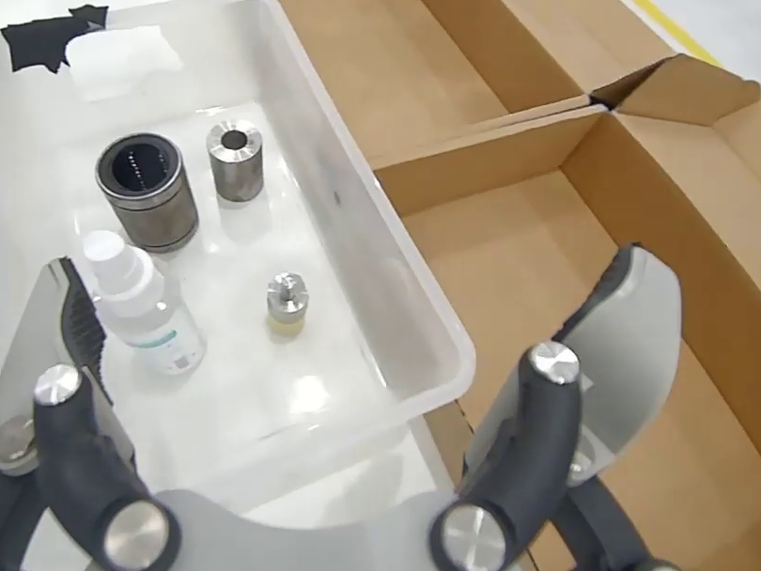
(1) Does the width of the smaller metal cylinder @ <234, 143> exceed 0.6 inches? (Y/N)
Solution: Y
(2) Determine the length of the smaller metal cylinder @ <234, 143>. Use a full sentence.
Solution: The longest measurement of the smaller metal cylinder @ <234, 143> is around 2.3 inches.
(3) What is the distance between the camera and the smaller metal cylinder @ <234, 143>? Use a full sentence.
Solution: In this image, the depth of the smaller metal cylinder @ <234, 143> is roughly 12.7 inches.
